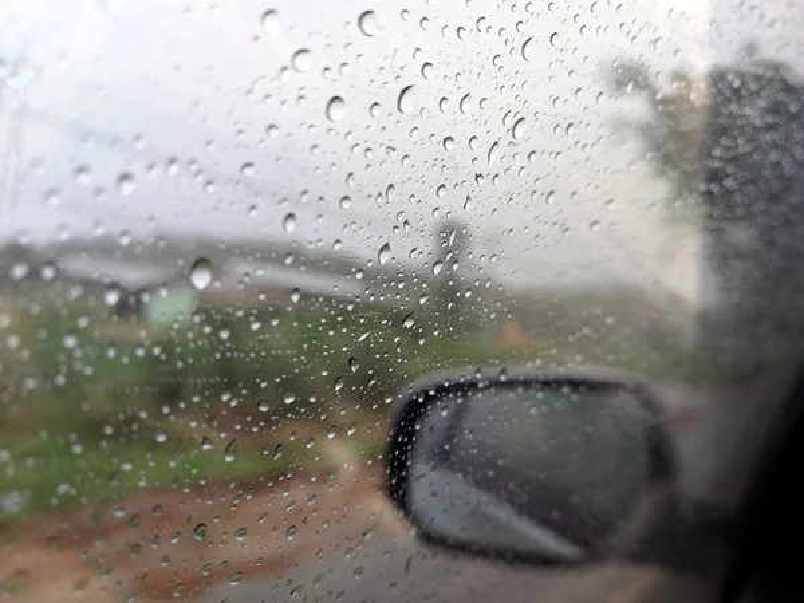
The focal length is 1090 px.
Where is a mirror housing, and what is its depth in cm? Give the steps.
Position in the image: (531, 462)
Endpoints: (386, 457), (676, 471)
Apparent size = √((676 - 386)² + (471 - 457)²) = 290 px
Actual size ≈ 21.0 cm
Distance from the camera = focal length × actual size / apparent size = 1090 × 21.0 / 290 = 78.9 cm
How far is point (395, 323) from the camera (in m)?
0.66
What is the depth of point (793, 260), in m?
0.93
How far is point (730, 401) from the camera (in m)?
0.94
